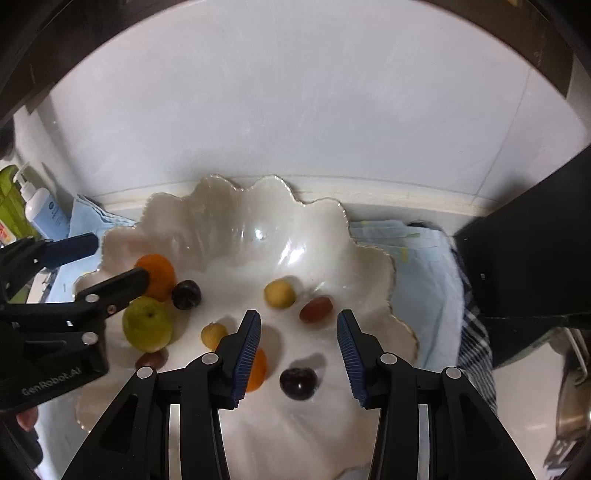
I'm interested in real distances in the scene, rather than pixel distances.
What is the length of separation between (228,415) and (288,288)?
4.65 inches

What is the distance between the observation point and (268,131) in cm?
17.5

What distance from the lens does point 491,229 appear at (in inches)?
6.53

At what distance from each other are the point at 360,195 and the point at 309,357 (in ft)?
0.53

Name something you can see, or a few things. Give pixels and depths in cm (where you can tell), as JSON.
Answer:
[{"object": "green bottle", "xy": [11, 206]}, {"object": "black box", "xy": [532, 240]}, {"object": "white tiled wall", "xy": [296, 92], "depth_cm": 14.3}, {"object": "green apple", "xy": [148, 328], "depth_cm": 14.4}, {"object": "white scalloped bowl", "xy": [314, 221], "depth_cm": 18.6}, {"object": "light blue cloth", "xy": [417, 258], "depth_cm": 19.2}]

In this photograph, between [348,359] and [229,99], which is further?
[229,99]

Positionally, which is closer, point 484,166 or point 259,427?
point 259,427

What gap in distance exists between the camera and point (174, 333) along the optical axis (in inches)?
7.04

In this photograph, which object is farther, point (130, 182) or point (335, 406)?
point (130, 182)

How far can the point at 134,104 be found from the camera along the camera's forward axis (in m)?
0.13

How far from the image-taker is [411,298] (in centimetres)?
18.6

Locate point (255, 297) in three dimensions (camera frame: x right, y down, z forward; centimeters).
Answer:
(-3.9, 3.9, 20.1)

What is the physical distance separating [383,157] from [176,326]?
249 mm

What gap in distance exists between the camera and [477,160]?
0.553ft

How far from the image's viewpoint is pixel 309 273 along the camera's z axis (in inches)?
7.61

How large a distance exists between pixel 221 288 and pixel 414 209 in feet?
0.70

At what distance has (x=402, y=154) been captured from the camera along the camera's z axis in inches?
7.25

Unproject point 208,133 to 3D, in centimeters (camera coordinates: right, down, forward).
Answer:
(-8.2, -11.0, 17.3)
